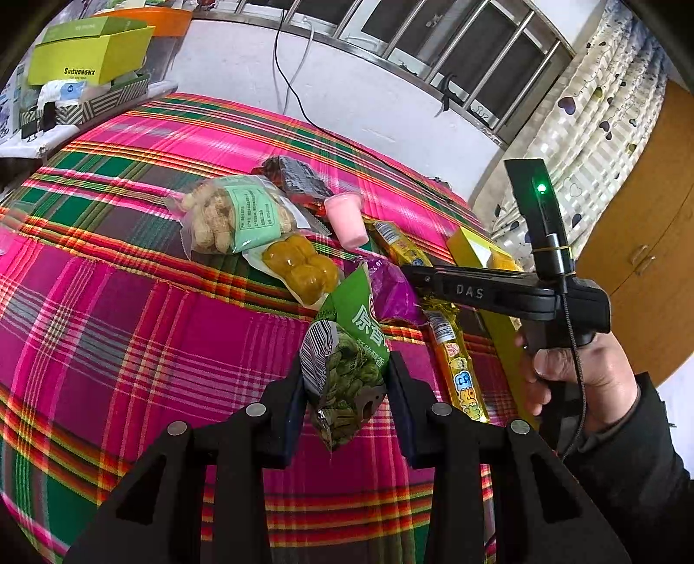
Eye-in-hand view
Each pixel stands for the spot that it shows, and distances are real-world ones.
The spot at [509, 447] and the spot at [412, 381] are 45 mm apart.
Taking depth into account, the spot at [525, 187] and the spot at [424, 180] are 488 mm apart.
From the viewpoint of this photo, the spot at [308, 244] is 193 mm away.
